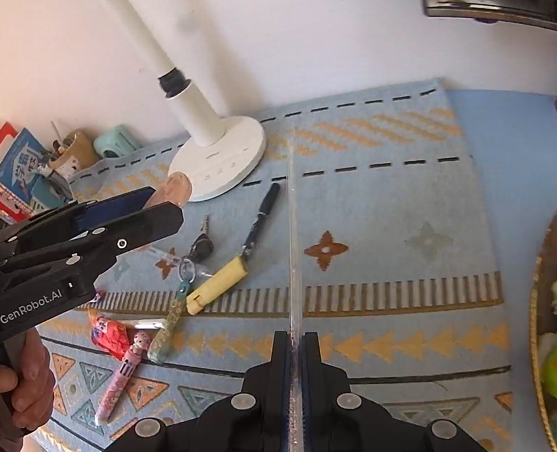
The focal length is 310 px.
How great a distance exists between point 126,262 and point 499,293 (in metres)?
0.448

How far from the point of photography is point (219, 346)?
28.1 centimetres

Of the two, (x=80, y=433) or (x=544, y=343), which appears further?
(x=80, y=433)

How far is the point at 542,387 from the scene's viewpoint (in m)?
0.130

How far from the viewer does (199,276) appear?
335 millimetres

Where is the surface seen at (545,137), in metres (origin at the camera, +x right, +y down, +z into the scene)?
(0.333, -0.127, 0.268)

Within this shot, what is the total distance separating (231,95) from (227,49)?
0.080m

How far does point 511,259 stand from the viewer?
0.719ft

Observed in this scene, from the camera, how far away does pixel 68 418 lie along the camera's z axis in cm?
30.2

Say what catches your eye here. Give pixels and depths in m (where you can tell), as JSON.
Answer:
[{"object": "yellow stick", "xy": [217, 283], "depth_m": 0.298}, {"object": "basket", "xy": [538, 320]}, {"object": "clear thin ruler", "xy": [293, 231]}, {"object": "pink pen", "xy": [123, 370], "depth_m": 0.287}, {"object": "black pen", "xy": [262, 216], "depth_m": 0.341}]

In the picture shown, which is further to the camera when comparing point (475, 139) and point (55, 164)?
point (55, 164)

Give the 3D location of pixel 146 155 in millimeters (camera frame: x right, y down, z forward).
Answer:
(-248, -138, 533)

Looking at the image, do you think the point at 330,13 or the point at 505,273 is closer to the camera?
the point at 505,273

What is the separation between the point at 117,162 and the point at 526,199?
0.647m

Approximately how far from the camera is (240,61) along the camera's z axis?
15.37 inches

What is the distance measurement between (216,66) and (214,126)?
92 mm

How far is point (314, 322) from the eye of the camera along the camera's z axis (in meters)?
0.261

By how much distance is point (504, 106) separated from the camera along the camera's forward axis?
31.4cm
